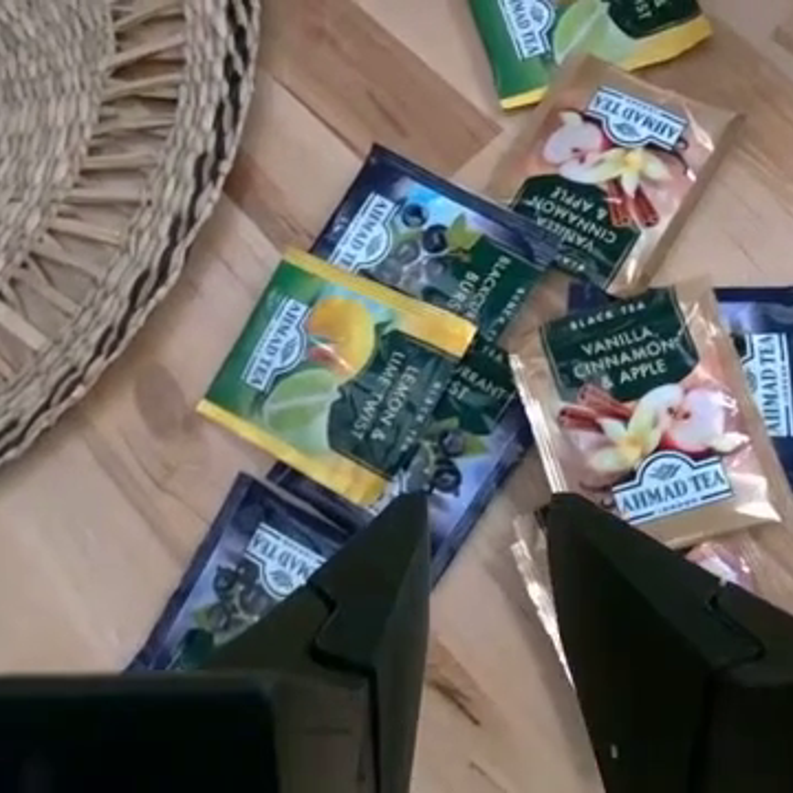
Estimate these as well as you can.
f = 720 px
**Question:** If the pale vanilla-cinnamon sachet at (655, 415) were slid straight toward the yellow-green lemon sachet at (338, 366), would it move left or right across the image?
A) right
B) left
**Answer:** B)

**Question:** If the pale vanilla-cinnamon sachet at (655, 415) were exchanged with the yellow-green lemon sachet at (338, 366), would the pale vanilla-cinnamon sachet at (655, 415) have to travel leftward in the camera's view?
A) no
B) yes
**Answer:** B)

